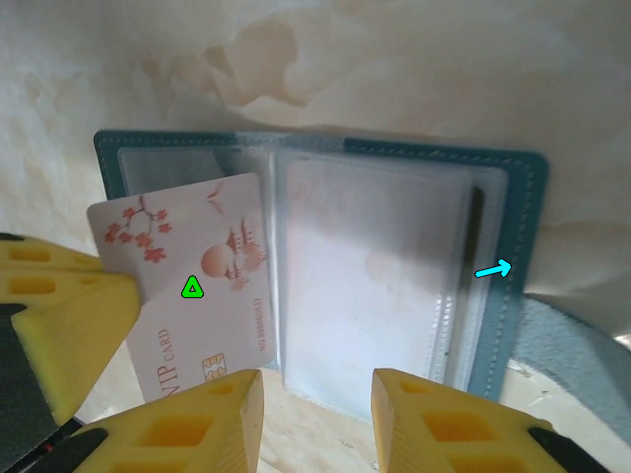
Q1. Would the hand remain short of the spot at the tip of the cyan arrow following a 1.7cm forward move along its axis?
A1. Yes.

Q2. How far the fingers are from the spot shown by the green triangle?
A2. 5.9cm.

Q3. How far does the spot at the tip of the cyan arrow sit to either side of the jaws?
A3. Right: 5.4cm.

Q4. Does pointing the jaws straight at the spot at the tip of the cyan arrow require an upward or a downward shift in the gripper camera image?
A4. Up.

